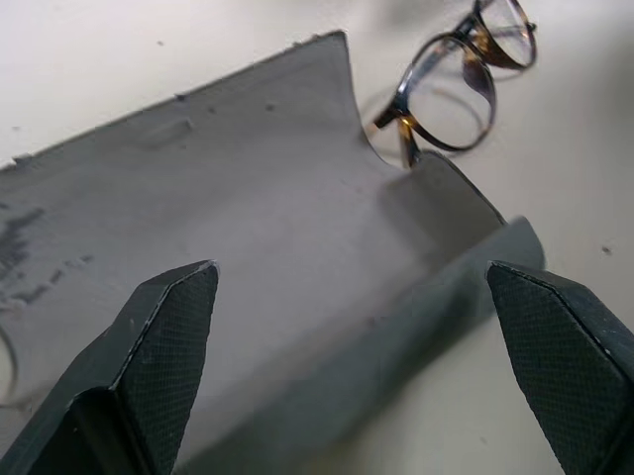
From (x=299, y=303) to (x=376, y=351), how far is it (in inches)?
1.43

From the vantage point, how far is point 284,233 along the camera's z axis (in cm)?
14.2

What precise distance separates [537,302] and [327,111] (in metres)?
0.117

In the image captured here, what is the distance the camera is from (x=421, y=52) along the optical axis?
7.72 inches

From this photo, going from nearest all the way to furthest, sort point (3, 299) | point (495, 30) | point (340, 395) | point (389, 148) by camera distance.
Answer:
1. point (340, 395)
2. point (3, 299)
3. point (389, 148)
4. point (495, 30)

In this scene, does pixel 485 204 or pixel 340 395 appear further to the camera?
pixel 485 204

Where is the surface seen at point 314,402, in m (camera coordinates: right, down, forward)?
(-0.001, 0.040, 0.094)

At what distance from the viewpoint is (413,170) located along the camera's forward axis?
0.155 metres

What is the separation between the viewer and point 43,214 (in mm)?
125

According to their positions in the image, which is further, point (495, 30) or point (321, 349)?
point (495, 30)

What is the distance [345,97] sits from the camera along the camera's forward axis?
6.69 inches

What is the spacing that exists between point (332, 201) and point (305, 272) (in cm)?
3.1

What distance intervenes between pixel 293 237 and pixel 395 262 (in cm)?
3.7

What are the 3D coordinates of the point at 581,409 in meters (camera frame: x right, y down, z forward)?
(0.045, 0.029, 0.066)

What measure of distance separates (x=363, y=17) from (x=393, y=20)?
1.7 centimetres

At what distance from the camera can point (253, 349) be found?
0.397 feet

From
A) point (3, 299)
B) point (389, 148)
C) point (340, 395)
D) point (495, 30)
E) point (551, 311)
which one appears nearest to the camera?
point (551, 311)

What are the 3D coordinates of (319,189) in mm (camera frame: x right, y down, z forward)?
(1, -19, 152)

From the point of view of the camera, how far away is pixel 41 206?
0.124 meters

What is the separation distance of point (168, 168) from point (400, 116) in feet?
0.329

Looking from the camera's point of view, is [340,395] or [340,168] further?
[340,168]

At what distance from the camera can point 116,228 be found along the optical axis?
0.432 feet

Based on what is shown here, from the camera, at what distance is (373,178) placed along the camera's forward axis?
15.6cm
